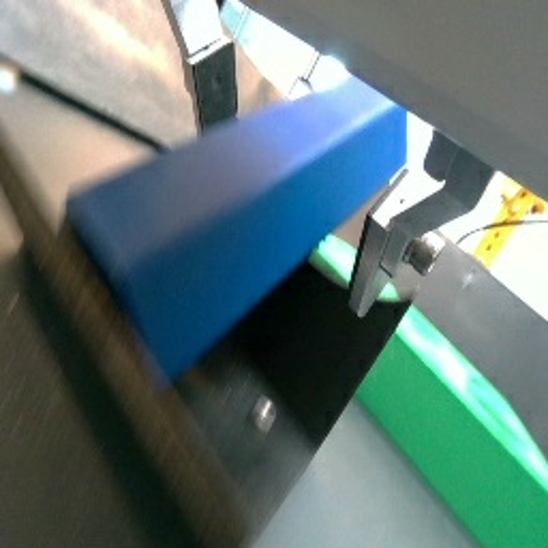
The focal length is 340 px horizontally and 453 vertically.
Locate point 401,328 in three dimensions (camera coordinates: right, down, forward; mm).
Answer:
(99, 30, 246)

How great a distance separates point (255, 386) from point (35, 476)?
0.09 m

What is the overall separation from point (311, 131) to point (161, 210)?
0.196ft

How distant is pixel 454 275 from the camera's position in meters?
0.52

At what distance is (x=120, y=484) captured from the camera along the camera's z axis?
0.303 feet

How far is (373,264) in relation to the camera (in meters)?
0.12

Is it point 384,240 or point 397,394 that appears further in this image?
point 397,394

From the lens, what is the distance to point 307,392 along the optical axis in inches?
6.02

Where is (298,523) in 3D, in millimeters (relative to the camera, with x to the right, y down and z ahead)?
(12, 71, 125)

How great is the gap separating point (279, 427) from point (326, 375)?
0.088 feet

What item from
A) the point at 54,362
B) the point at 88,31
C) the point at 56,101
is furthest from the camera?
the point at 88,31

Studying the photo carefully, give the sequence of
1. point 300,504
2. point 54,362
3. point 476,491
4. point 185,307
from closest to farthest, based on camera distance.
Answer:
point 185,307 < point 54,362 < point 300,504 < point 476,491

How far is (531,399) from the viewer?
1.498 ft

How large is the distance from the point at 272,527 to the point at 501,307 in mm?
509

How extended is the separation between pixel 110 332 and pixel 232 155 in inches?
2.46

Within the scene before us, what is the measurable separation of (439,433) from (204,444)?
17.4cm

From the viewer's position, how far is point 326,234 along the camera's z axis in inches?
5.10

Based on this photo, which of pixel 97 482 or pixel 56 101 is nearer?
pixel 97 482

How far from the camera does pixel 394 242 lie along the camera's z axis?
0.12 m

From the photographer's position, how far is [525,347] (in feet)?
1.54

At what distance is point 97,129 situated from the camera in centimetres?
28.8

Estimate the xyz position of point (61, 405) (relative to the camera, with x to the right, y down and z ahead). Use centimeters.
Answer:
(-6.1, 2.9, 9.7)

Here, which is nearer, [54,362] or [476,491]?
[54,362]
